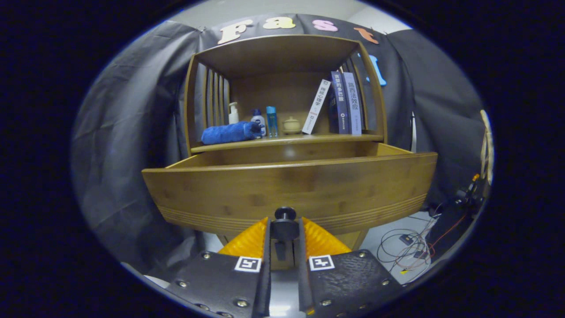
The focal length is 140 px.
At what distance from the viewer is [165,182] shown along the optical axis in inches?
6.72

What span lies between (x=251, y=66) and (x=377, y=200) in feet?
2.225

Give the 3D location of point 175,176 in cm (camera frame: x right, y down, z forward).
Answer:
(-16.3, 2.0, 16.7)

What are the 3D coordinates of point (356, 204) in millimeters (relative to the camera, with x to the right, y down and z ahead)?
(92, 59, 166)

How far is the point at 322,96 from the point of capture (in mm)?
457

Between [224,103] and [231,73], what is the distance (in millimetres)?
176

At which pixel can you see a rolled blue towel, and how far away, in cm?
(229, 132), 37.8 cm

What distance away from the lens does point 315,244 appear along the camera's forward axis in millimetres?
93

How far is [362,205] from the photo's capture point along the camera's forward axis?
0.548ft

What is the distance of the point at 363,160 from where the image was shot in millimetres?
152

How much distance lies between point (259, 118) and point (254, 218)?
0.517m

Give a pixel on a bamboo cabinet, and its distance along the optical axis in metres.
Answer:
(287, 176), 0.159 metres

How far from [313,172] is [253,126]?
323 millimetres

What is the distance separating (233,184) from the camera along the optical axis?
16.4 cm

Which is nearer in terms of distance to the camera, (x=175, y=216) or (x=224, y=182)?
(x=224, y=182)

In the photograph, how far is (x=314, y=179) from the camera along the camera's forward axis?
0.158m

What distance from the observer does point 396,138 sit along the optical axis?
73.9cm

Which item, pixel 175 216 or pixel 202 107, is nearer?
pixel 175 216

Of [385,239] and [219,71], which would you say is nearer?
[385,239]
